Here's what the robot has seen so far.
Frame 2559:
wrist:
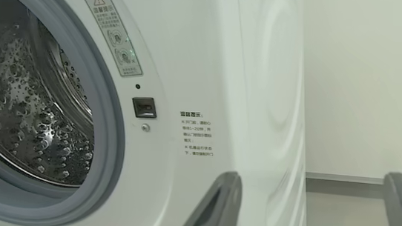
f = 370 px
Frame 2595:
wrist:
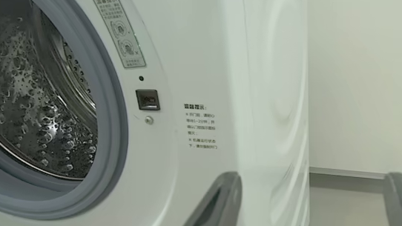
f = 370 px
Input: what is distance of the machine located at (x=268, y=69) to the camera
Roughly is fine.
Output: 45 cm.
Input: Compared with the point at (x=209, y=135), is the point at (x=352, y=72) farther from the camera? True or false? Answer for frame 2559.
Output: True.
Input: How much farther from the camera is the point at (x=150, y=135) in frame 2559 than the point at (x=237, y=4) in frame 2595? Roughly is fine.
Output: 6 cm.
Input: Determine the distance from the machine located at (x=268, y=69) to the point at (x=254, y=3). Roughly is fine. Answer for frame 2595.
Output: 8 cm.
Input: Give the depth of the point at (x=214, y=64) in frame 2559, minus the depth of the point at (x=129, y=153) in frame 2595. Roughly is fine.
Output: -9 cm.
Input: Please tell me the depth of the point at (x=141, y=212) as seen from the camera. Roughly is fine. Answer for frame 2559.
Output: 44 cm.
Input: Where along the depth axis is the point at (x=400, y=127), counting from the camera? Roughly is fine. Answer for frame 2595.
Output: 84 cm.
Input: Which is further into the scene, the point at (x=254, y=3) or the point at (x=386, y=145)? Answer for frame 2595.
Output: The point at (x=386, y=145).
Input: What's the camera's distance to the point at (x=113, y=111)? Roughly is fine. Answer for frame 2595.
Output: 41 cm.
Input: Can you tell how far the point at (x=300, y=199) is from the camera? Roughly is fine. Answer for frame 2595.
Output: 73 cm.
